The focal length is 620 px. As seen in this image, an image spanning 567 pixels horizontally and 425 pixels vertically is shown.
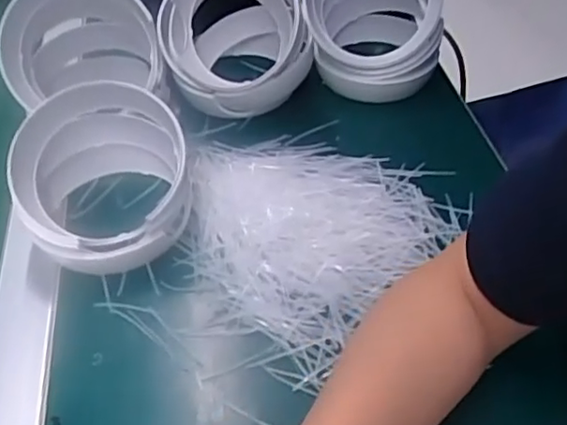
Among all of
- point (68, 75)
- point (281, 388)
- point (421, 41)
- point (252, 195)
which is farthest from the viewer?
point (68, 75)

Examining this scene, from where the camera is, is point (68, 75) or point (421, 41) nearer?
point (421, 41)

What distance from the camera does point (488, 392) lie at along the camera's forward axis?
1.196 feet

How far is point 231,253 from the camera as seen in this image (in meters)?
0.443

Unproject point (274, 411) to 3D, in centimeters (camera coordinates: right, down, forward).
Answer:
(-0.5, 11.6, 36.4)

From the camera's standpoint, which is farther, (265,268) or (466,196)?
(466,196)

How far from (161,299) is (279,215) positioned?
102 millimetres

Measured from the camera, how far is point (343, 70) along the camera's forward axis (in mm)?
546

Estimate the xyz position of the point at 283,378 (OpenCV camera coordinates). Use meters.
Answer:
(0.000, 0.101, 0.379)

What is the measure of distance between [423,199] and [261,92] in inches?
6.57

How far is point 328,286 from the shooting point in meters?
0.420

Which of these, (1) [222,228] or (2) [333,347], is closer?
(2) [333,347]

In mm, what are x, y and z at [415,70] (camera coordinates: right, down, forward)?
(117, -126, 543)

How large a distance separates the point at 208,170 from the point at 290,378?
19.4cm

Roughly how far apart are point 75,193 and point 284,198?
17.0 cm

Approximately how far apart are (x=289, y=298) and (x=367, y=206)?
3.86 inches

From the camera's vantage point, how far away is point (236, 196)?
18.56 inches

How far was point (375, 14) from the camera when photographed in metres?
0.614

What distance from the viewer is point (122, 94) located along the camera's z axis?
460 mm

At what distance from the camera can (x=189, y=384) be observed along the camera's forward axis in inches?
14.93

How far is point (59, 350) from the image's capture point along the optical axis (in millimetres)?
395

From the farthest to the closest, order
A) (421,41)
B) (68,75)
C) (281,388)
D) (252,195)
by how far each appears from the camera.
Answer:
1. (68,75)
2. (421,41)
3. (252,195)
4. (281,388)

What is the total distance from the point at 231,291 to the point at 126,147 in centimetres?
15.5
